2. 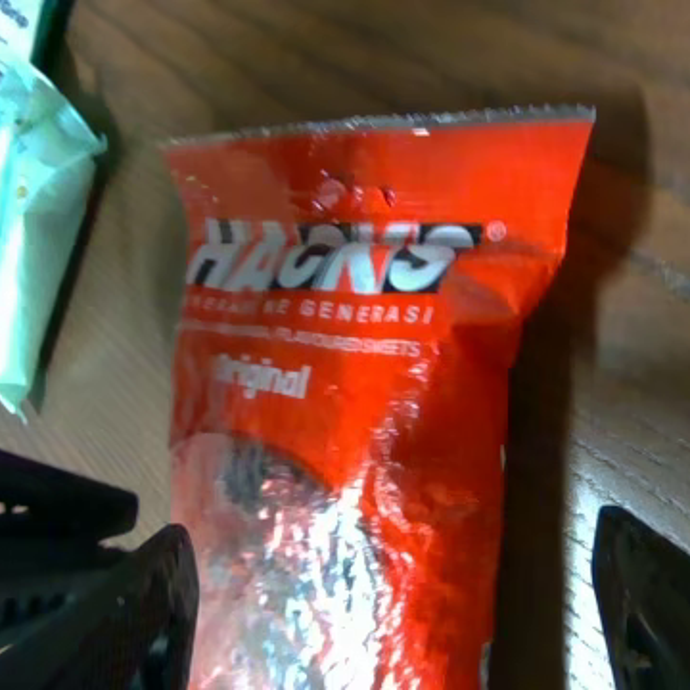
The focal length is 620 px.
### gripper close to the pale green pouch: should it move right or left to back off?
right

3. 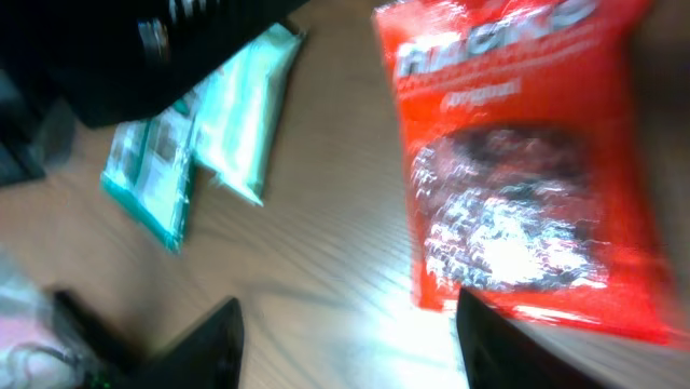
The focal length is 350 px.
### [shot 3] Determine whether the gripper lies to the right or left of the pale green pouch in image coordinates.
right

